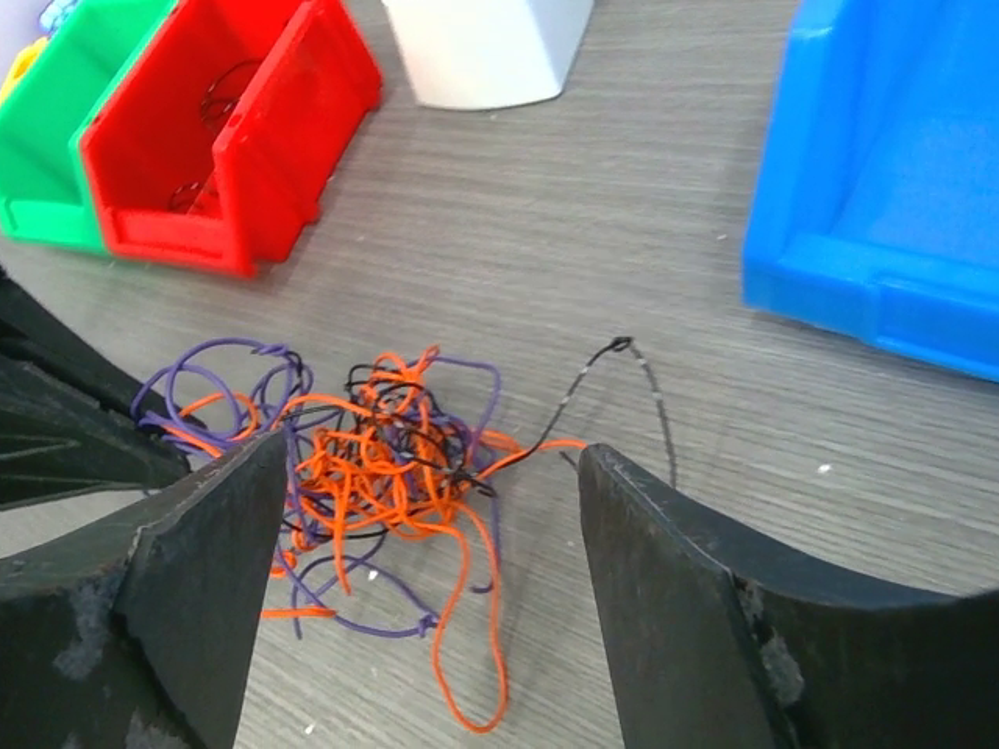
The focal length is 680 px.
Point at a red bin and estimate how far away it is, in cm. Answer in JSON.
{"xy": [280, 113], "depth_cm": 35.1}
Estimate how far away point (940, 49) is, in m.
0.284
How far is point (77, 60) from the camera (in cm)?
47.6
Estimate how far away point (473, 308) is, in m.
0.321
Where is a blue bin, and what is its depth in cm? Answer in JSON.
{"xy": [956, 188], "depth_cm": 25.5}
